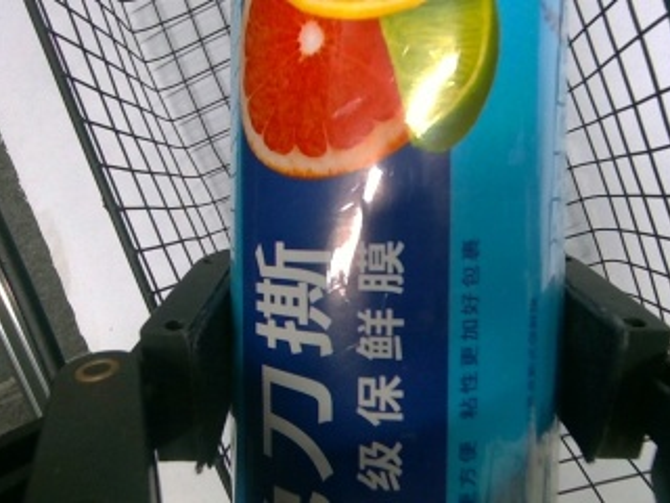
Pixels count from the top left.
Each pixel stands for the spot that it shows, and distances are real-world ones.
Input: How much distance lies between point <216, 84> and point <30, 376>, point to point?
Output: Around 39.8 inches.
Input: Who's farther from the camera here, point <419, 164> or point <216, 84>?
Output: The farther one is point <216, 84>.
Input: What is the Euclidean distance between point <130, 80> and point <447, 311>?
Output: It's about 7.4 inches.
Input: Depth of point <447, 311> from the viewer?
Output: Depth: 2.1 inches.
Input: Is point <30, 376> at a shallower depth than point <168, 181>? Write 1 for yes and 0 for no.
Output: 0
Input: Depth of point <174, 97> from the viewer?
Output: The camera is 7.7 inches from point <174, 97>.
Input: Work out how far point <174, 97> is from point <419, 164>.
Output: About 6.8 inches.
